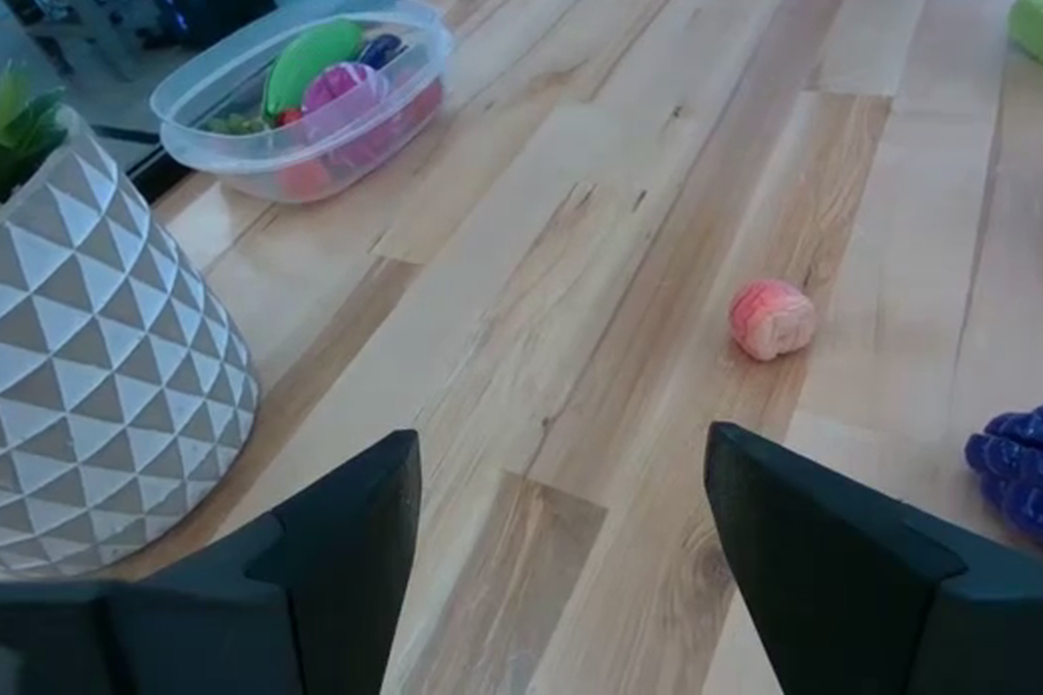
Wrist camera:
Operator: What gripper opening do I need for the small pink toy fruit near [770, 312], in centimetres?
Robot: Roughly 2.8 cm.
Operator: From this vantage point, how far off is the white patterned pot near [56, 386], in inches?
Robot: The depth is 7.5 in.
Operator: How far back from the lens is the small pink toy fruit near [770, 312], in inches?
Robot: 8.8 in, roughly.
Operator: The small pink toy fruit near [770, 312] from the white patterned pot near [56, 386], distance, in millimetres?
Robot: Around 229 mm, point to point.
